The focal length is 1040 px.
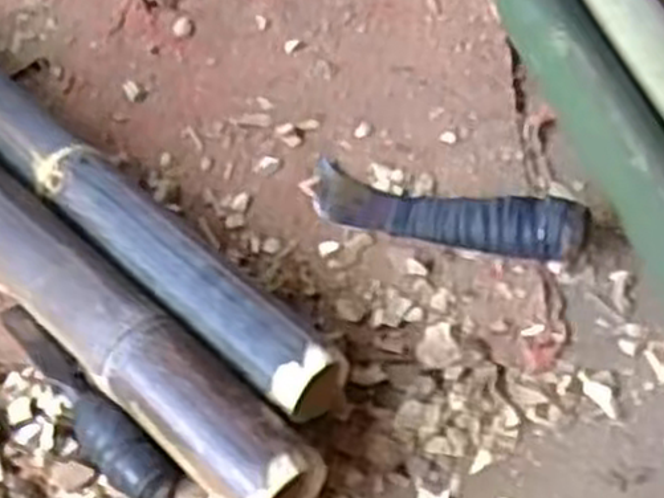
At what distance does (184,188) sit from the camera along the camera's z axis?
786 millimetres

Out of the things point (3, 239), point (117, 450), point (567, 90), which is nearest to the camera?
point (117, 450)

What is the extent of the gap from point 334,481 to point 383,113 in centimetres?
31.5

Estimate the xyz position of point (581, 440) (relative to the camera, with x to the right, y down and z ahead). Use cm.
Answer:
(15.4, 11.9, 65.9)

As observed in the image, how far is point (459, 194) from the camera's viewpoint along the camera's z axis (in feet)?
2.555

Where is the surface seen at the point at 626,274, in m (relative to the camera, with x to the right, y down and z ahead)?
(0.200, 0.018, 0.725)

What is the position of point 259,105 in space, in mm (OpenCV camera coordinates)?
(-59, -116, 836)

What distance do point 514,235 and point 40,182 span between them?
0.337 m

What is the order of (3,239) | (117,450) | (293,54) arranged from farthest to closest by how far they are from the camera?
(293,54) > (3,239) > (117,450)

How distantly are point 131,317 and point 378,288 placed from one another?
6.97 inches

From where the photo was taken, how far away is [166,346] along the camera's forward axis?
634mm

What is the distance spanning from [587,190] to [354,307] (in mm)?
199

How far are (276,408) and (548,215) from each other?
9.02 inches

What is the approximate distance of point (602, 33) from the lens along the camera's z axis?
0.805 meters

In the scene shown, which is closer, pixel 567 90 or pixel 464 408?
pixel 464 408

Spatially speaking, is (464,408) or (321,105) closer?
(464,408)

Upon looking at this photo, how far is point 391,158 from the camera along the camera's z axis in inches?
31.26

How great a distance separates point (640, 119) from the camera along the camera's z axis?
0.738m

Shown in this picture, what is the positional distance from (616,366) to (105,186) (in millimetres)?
365

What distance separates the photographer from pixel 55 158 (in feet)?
2.428

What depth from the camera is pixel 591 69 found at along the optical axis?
0.760 m

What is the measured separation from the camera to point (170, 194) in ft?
2.564

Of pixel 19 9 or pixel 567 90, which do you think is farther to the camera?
pixel 19 9
